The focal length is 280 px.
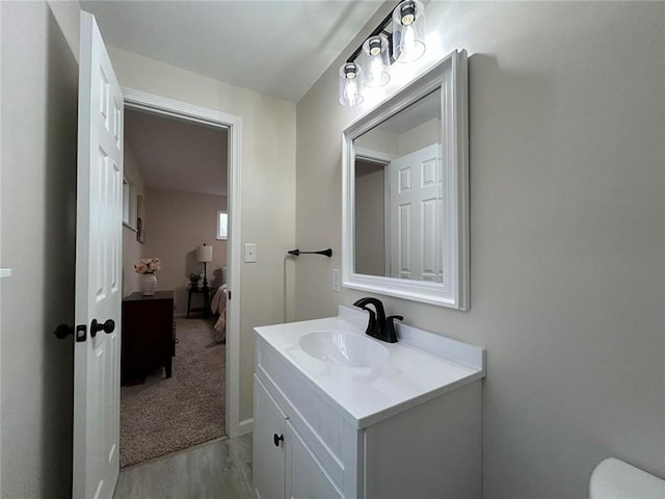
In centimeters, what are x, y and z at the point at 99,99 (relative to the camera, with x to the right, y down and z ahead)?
(-87, -56, 104)

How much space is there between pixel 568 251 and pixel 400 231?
0.61 meters

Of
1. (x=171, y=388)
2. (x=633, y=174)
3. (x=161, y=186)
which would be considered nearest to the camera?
(x=633, y=174)

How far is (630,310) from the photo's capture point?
0.59m

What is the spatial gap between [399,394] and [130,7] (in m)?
1.90

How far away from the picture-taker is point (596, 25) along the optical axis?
642 millimetres

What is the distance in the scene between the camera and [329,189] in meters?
1.67

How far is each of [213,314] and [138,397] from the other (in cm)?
288

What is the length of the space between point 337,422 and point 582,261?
0.70m

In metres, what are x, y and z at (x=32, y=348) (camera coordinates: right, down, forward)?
(-0.91, 0.30, 0.85)

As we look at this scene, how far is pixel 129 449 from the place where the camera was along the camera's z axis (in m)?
1.62

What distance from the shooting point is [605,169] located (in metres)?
0.63

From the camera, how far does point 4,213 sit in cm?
71

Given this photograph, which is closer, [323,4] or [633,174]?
[633,174]

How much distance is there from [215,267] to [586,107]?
5.82 metres

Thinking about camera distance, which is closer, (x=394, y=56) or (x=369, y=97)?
(x=394, y=56)

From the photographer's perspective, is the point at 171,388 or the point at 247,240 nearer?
the point at 247,240

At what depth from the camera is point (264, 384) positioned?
1133mm

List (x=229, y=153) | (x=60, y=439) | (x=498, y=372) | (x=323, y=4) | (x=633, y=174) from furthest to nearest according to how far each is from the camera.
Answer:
(x=229, y=153) → (x=323, y=4) → (x=60, y=439) → (x=498, y=372) → (x=633, y=174)

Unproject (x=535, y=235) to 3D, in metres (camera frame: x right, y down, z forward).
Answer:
(0.54, -0.04, 0.75)

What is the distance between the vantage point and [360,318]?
1.36 metres

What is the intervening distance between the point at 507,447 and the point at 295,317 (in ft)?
4.75

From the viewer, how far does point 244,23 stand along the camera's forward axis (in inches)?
53.3
